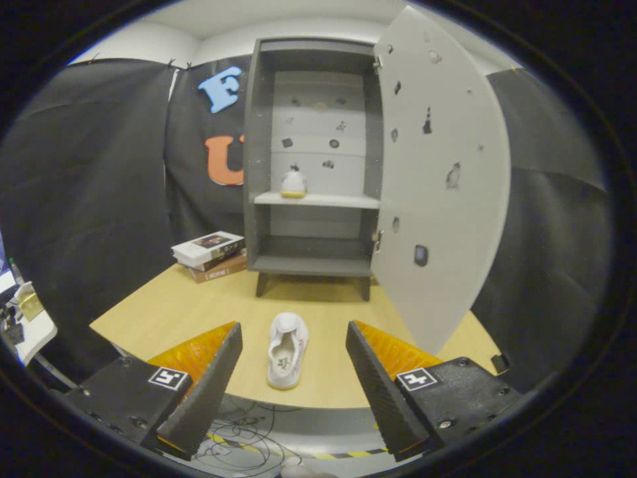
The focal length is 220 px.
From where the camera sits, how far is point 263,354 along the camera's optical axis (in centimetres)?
39.5

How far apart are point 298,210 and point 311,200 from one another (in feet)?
0.859

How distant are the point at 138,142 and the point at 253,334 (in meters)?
1.128

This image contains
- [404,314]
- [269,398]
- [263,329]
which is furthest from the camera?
[263,329]

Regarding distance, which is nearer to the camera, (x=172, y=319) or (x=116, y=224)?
(x=172, y=319)

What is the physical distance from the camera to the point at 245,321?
501mm

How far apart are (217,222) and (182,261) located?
0.375m

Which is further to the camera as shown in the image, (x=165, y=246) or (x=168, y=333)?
(x=165, y=246)

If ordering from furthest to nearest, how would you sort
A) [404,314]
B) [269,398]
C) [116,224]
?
1. [116,224]
2. [404,314]
3. [269,398]

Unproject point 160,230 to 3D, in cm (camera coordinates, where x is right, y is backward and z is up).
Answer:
(-81.8, -92.4, 6.0)

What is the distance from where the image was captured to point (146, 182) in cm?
80.3

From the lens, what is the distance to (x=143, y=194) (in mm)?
801

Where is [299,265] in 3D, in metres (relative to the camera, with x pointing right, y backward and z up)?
(-0.051, -0.591, -0.085)

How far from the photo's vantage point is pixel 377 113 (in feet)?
1.870

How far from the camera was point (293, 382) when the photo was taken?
304 mm

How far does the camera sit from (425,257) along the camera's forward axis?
13.06 inches

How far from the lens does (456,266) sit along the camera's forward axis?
0.250 meters

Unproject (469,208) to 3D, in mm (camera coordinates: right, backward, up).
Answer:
(192, -224, 46)

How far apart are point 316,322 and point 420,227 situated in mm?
371

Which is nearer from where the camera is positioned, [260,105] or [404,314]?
[404,314]

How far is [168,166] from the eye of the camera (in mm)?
890

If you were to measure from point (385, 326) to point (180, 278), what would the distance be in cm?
69.8

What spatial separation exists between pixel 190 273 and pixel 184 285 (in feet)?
0.293
